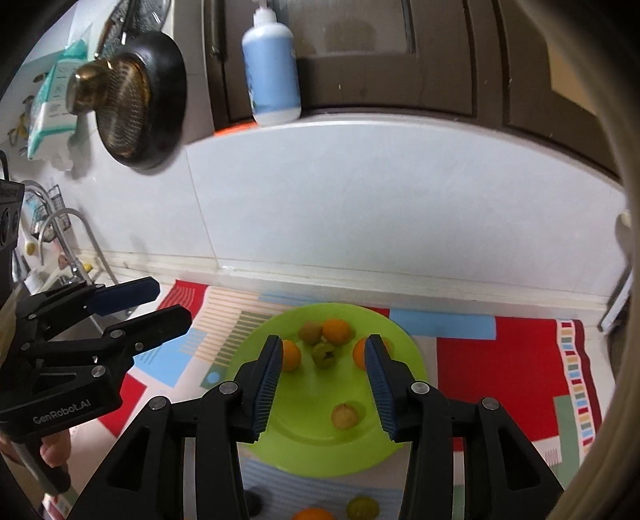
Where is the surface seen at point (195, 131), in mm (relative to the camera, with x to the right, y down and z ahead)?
(-177, -200, 264)

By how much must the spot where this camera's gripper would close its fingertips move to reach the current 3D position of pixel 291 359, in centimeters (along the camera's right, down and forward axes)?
(-3.6, 5.4, 12.6)

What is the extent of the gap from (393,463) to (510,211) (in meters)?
0.291

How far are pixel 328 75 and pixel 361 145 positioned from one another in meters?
0.121

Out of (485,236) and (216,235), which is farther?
(216,235)

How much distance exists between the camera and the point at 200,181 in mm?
287

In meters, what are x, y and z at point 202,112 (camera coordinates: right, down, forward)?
(-0.173, -0.232, 0.263)

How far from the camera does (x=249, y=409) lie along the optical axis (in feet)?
0.225

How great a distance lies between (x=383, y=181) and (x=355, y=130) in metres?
0.061

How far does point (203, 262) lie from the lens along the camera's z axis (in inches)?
15.00

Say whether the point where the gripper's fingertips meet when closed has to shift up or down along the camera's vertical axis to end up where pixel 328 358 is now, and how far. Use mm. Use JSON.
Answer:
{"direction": "down", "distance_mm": 53}

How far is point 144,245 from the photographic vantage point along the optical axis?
1.322 feet

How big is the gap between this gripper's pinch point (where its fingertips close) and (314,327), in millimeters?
161

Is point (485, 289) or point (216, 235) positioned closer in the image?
point (485, 289)

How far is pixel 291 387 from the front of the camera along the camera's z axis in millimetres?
250

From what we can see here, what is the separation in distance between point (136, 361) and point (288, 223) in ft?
1.006

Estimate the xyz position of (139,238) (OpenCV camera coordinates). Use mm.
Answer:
(-374, -75, 395)

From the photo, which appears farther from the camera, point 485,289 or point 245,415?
point 485,289

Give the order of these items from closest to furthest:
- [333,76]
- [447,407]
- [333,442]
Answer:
[447,407] < [333,442] < [333,76]

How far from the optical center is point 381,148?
21.7 cm

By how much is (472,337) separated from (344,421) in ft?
0.646

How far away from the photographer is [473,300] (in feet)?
0.920

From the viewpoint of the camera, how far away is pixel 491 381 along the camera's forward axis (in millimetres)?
222

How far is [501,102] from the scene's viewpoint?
185 millimetres

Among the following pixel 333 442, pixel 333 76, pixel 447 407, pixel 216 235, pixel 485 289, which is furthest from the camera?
pixel 216 235

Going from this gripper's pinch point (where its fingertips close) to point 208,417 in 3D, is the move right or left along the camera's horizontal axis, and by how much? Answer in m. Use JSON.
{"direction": "left", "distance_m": 0.036}

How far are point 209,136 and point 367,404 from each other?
1.249 feet
